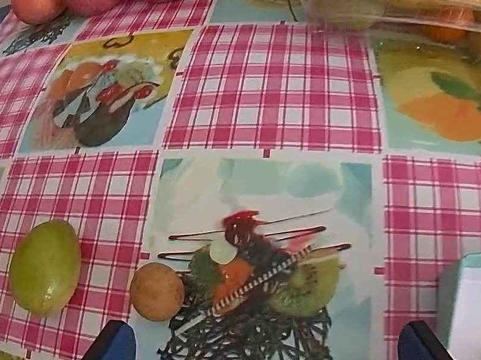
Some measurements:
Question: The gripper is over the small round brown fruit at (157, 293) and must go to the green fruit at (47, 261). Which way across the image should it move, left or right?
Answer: left

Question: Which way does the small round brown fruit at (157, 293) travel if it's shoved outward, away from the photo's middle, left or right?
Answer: left

